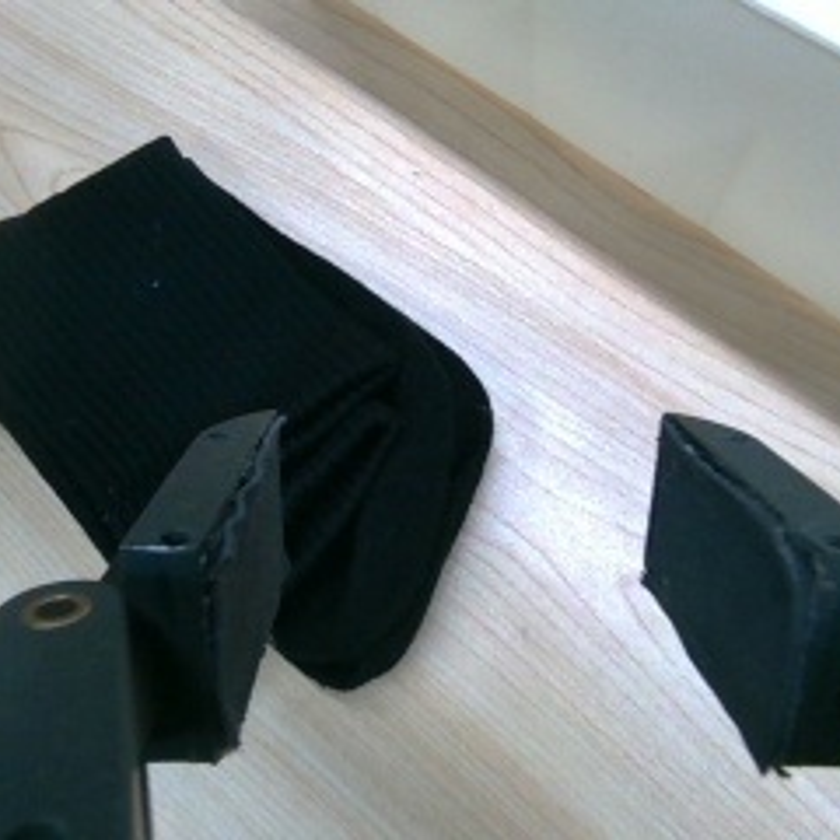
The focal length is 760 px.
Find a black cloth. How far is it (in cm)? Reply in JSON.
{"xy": [127, 316], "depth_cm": 19.6}
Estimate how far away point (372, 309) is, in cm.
18.9
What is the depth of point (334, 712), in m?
0.18
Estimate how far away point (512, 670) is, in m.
0.17
